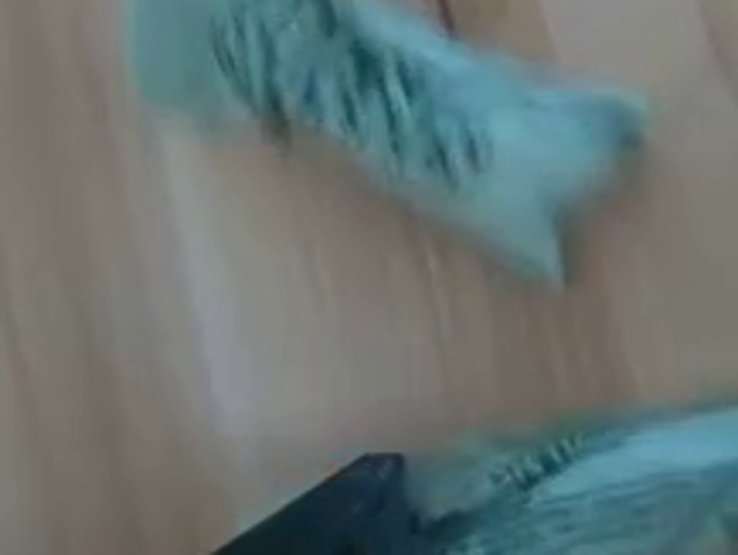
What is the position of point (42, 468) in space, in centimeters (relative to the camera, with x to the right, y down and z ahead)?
(-3.5, 2.1, 12.6)

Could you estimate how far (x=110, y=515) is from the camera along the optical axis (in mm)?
124

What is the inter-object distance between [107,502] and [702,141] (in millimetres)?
74

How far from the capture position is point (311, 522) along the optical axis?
8.9 cm

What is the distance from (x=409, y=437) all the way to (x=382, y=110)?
0.034 m

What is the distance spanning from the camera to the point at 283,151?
0.123m

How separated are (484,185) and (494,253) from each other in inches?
0.42

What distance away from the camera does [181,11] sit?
0.119 meters

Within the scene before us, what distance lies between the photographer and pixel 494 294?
0.116 m

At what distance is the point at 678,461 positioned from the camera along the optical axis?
10.0 centimetres

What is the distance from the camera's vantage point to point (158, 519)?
122 mm

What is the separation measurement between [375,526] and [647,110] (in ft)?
0.172

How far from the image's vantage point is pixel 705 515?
0.103 metres

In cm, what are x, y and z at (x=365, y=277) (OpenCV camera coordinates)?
(0.0, 0.0, 11.9)

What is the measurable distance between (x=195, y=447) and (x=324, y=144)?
3.5 cm

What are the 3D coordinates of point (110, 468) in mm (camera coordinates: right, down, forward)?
(-27, 21, 124)

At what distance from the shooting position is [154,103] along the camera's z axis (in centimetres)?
12.7
